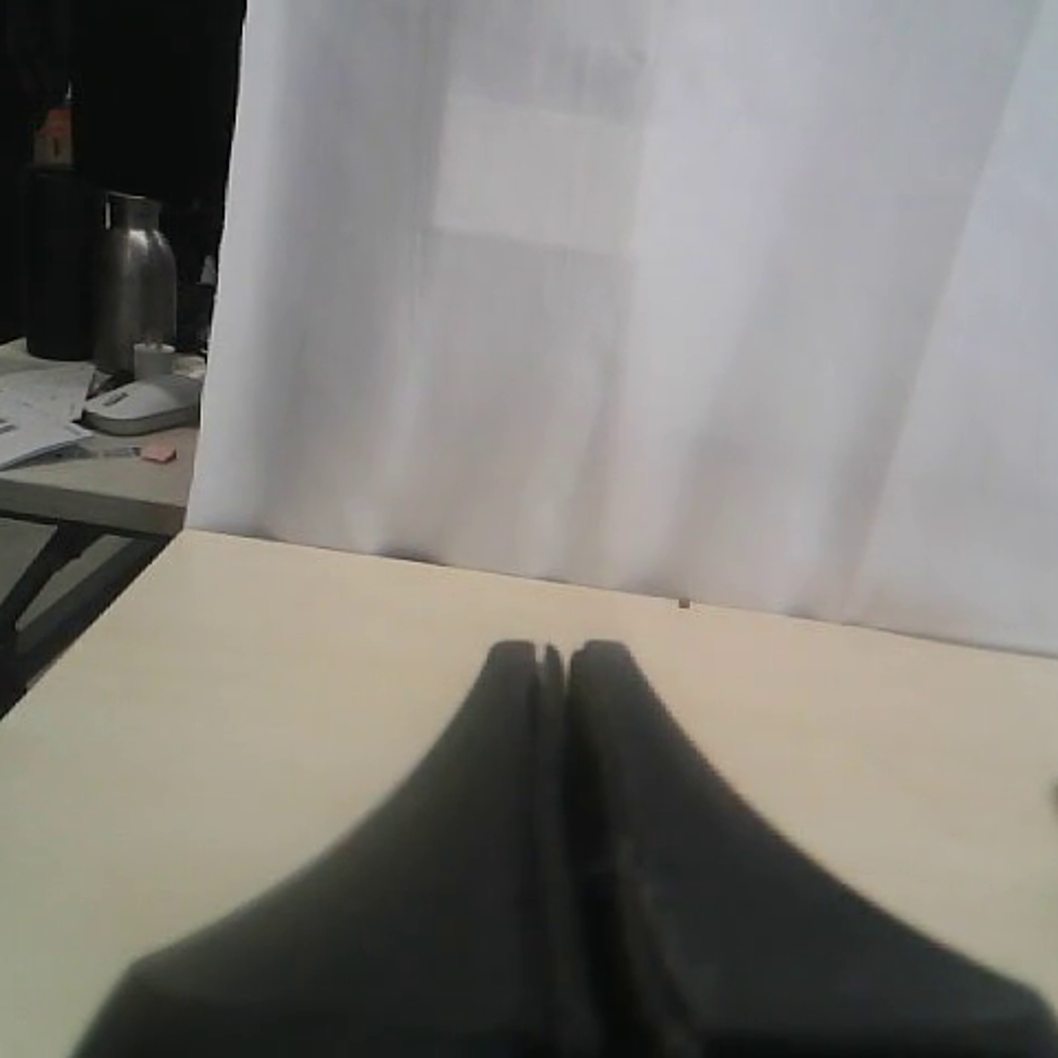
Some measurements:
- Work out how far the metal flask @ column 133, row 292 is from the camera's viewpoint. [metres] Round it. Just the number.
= 0.96
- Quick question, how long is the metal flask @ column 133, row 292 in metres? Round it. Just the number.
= 0.13
